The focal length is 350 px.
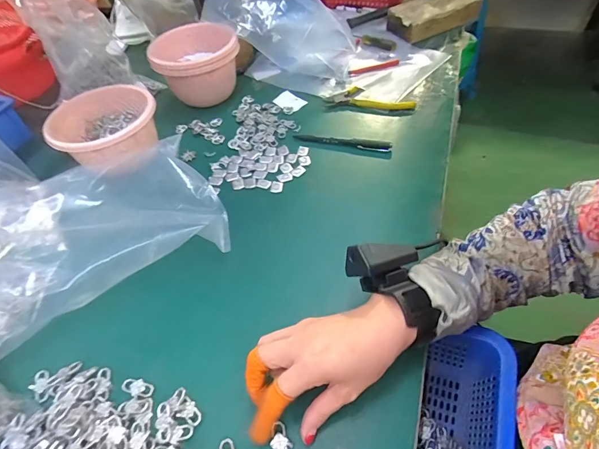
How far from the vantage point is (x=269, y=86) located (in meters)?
0.681

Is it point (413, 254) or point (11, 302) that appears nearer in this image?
point (413, 254)

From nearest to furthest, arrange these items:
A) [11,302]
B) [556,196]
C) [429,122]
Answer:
[556,196] < [11,302] < [429,122]

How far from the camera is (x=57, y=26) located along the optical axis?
1.633 ft

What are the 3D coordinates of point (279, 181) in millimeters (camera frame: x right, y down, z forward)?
(-28, -62, 508)

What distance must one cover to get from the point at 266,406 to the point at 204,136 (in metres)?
0.450

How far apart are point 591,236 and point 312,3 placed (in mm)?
611

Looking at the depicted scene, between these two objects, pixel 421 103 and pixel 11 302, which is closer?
pixel 11 302

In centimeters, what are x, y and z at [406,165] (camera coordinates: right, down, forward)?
(15.6, -8.6, 51.3)

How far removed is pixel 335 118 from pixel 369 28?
0.325 metres

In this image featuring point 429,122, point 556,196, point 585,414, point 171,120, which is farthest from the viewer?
point 171,120

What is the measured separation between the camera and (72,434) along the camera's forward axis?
0.302 meters

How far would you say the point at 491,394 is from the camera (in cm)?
34.4

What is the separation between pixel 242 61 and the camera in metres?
0.747

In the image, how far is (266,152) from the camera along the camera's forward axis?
55.1 centimetres

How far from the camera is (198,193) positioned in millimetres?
452

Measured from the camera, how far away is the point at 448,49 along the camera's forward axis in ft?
2.352

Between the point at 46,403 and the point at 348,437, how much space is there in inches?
11.21

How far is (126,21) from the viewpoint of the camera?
2.754 feet

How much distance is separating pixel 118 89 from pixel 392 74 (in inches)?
18.56

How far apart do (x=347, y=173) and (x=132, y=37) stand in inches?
28.02

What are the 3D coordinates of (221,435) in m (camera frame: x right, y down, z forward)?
(-0.067, 0.181, 0.304)

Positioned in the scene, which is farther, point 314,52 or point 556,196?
point 314,52
